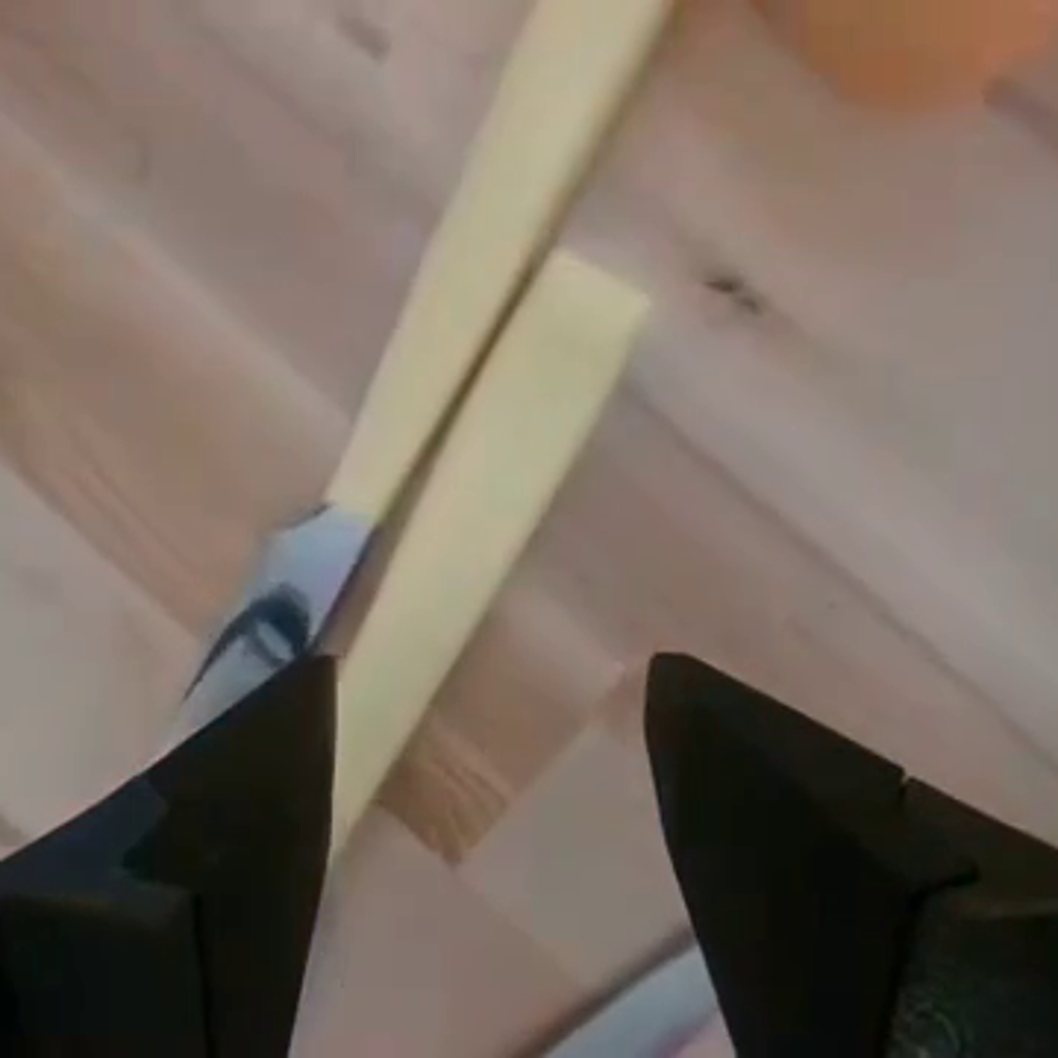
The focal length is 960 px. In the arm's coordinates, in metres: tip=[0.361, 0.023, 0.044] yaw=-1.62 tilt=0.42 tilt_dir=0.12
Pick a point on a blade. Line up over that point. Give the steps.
Blade: pixel (268, 633)
Going straight down, the gripper lands at: (487, 666)
Gap right in the picture ≈ -0.034 m
Gap up in the picture ≈ 0.005 m
Picture right, in the arm's axes = (cos(yaw), sin(yaw)) = (cos(-1.62), sin(-1.62)) = (-0.049, -0.999)
Picture up, in the arm's axes = (-sin(yaw), cos(yaw)) = (0.999, -0.049)
Move = gap right × picture right + gap up × picture up = -0.034 × (-0.049, -0.999) + 0.005 × (0.999, -0.049) = (0.007, 0.034) m
Target = tip + move = (0.361, 0.023) + (0.007, 0.034) = (0.368, 0.057) m
Distance to move = √(0.007² + 0.034²) = 0.035 m
Lined up before the move (within 0.02 m)? 0.035 ≥ 0.02, so no
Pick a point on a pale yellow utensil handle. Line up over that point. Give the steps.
Pale yellow utensil handle: pixel (583, 45)
Going straight down, the gripper lands at: (487, 666)
Gap right in the picture ≈ 0.016 m
Gap up in the picture ≈ 0.100 m
Picture right, in the arm's axes = (cos(yaw), sin(yaw)) = (cos(-1.62), sin(-1.62)) = (-0.049, -0.999)
Picture up, in the arm's axes = (-sin(yaw), cos(yaw)) = (0.999, -0.049)
Move = gap right × picture right + gap up × picture up = 0.016 × (-0.049, -0.999) + 0.100 × (0.999, -0.049) = (0.099, -0.021) m
Target = tip + move = (0.361, 0.023) + (0.099, -0.021) = (0.460, 0.002) m
Distance to move = √(0.099² + (-0.021)²) = 0.101 m
Lined up before the move (within 0.02 m)? 0.101 ≥ 0.02, so no
